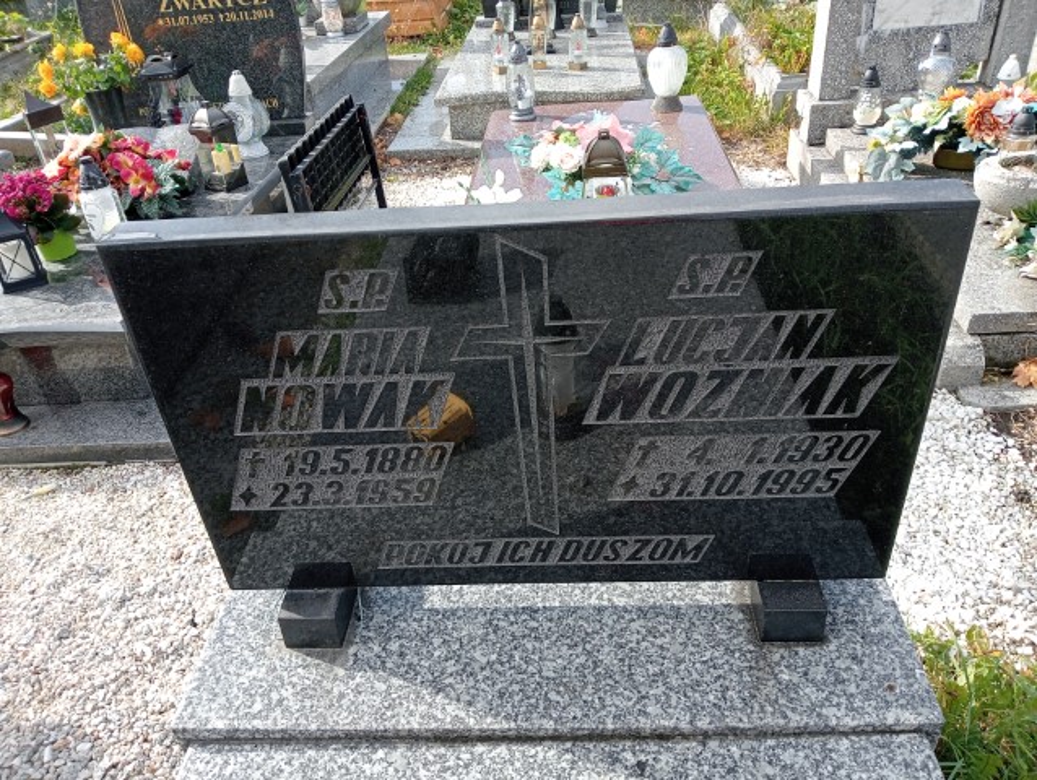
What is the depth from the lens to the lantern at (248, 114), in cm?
338.5
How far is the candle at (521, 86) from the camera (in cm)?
339.3
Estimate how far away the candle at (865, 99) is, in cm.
308.3
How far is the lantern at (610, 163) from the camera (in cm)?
249.9
